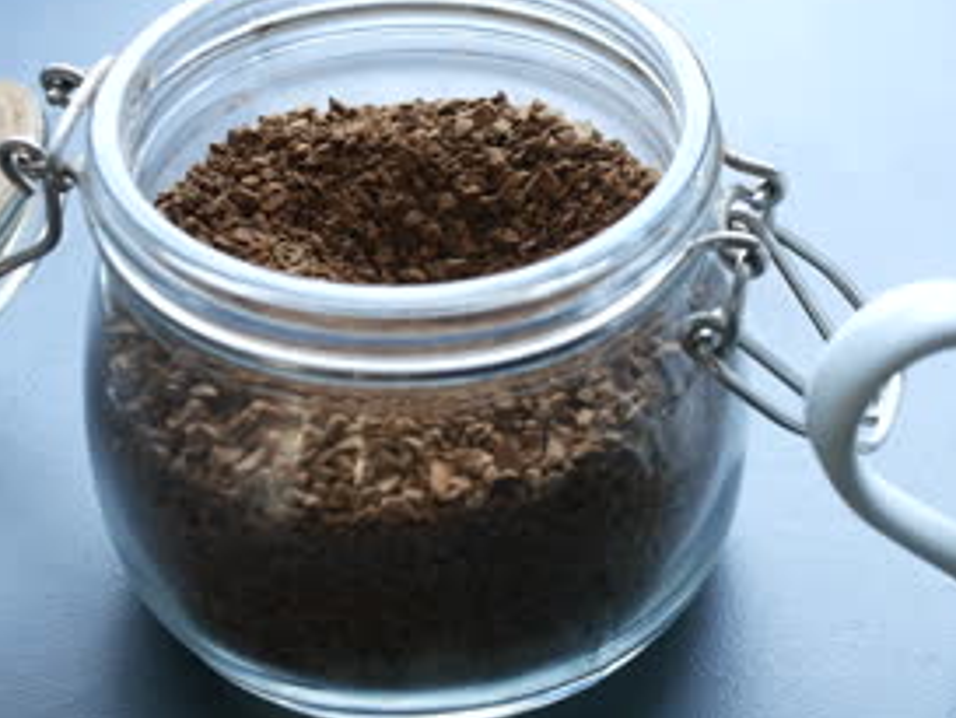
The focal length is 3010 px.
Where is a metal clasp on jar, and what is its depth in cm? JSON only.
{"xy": [751, 264], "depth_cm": 46.2}
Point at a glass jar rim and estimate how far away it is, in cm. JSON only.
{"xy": [390, 295], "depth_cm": 42.2}
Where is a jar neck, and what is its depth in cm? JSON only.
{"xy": [400, 61], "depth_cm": 51.7}
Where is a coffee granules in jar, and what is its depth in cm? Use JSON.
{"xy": [425, 460], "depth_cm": 43.7}
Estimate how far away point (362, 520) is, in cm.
43.2
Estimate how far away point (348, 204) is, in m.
0.475
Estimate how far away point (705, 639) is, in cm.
48.6
